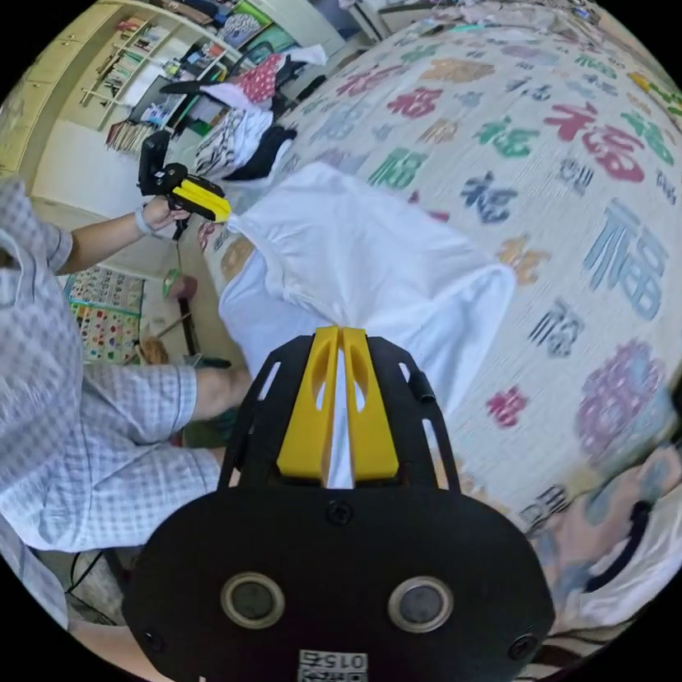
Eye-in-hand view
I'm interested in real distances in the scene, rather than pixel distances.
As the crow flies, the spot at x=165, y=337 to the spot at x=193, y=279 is 0.543 metres.
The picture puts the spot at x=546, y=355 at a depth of 0.187 metres.
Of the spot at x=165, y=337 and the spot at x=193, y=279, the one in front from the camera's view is the spot at x=165, y=337.
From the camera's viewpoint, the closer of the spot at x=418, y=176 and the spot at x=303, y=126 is the spot at x=418, y=176.
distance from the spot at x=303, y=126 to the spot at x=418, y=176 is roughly 0.437 metres
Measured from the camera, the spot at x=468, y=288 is 0.236 metres away.
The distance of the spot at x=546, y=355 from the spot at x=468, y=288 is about 0.115 metres.
